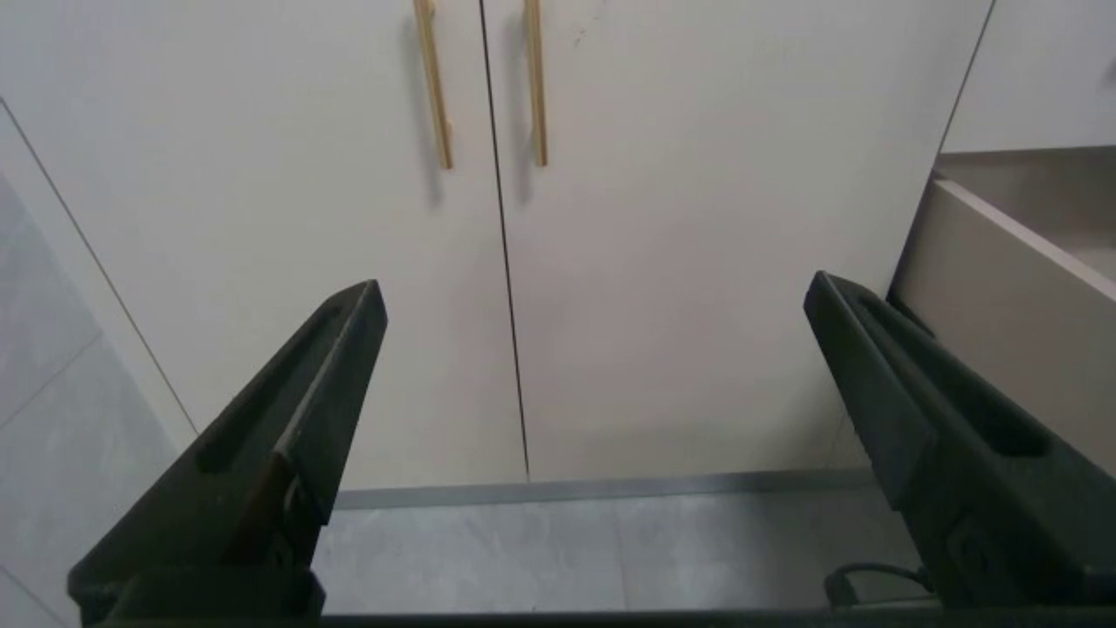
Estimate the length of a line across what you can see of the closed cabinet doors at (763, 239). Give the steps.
Physical size ≈ 39.3 cm
Edges: (508, 239), (904, 239)
Size in pixels = 904 - 508 = 396 px
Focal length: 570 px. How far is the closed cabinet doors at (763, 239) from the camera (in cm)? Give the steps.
Distance from the camera = focal length · physical size / size in pixels = 570 · 39.3 / 396 = 56.6 cm
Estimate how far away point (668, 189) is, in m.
0.513
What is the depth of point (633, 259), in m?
0.556
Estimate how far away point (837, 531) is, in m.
0.817
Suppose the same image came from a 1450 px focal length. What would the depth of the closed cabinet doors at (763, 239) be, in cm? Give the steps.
Distance from the camera = focal length · physical size / size in pixels = 1450 · 39.3 / 396 = 143.9 cm
